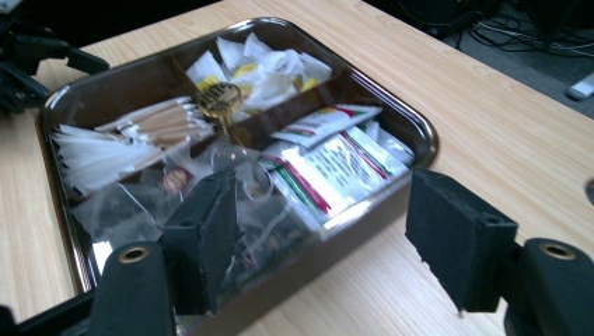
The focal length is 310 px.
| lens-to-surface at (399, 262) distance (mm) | 231 |
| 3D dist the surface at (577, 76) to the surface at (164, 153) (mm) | 1860 |
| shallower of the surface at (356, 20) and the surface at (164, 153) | surface at (164, 153) |
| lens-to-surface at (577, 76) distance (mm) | 1393 |
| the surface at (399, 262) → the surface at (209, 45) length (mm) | 279 |
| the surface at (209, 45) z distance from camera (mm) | 322 |
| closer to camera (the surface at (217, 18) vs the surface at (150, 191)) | surface at (150, 191) |
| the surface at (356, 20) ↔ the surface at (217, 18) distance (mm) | 212 |
